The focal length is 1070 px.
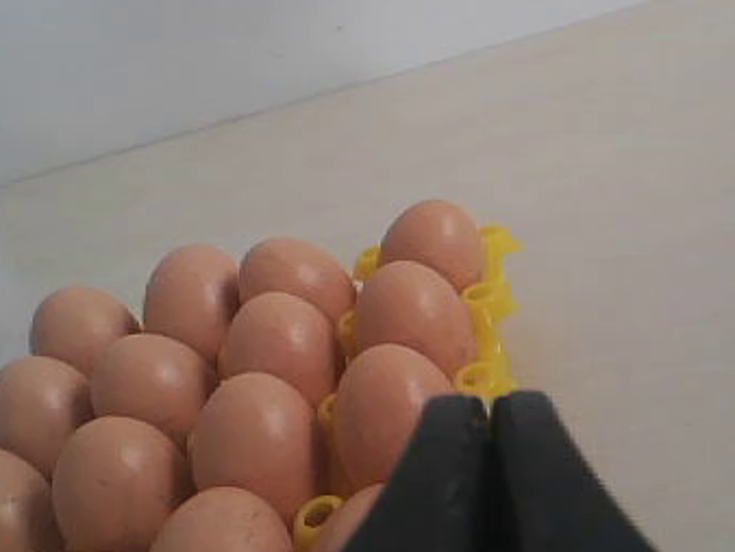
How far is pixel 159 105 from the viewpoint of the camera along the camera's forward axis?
73.7 cm

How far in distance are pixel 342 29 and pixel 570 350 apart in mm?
342

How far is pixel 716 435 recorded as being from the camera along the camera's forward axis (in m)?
0.368

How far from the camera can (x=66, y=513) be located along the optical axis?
14.12 inches

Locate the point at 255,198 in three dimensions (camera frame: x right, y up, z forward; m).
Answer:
(-0.065, 0.045, 0.633)

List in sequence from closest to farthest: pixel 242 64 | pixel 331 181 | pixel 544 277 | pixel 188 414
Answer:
pixel 188 414 → pixel 544 277 → pixel 331 181 → pixel 242 64

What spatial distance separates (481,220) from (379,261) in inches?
4.70

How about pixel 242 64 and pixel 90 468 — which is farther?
pixel 242 64

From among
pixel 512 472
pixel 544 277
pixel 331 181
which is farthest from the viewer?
pixel 331 181

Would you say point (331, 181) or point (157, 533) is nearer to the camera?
point (157, 533)

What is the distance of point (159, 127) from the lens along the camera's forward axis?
748 millimetres

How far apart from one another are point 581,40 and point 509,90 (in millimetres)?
64

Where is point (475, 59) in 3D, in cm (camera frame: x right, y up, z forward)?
(7.0, 14.1, 68.6)

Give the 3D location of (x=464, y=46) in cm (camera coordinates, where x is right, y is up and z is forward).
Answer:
(6.3, 15.2, 69.6)

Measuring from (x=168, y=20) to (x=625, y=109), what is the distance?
307 millimetres

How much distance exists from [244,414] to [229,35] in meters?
0.409

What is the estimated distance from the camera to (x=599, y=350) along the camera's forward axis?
422 mm

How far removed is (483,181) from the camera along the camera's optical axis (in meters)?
0.560

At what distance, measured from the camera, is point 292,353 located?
1.253 ft

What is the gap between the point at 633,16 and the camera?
659 mm

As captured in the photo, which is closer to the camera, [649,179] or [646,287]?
[646,287]

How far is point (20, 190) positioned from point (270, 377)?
45.4cm

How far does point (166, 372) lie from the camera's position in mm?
397
